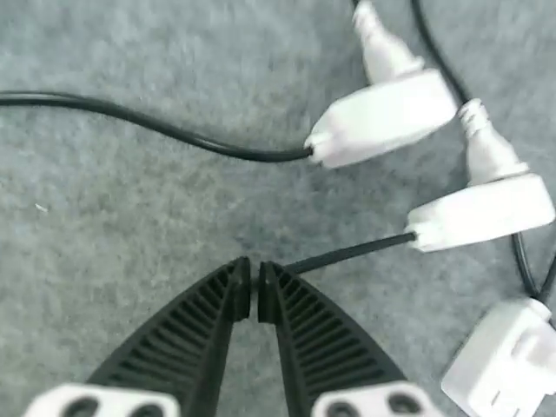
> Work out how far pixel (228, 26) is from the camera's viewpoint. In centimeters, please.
~16.3 cm
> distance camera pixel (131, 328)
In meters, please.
~0.142 m
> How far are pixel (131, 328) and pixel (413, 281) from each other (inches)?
~4.5 in
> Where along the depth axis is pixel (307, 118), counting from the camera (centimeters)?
~16.5 cm
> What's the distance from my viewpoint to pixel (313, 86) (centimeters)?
~16.7 cm
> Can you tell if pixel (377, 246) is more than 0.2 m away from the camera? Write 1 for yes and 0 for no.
0
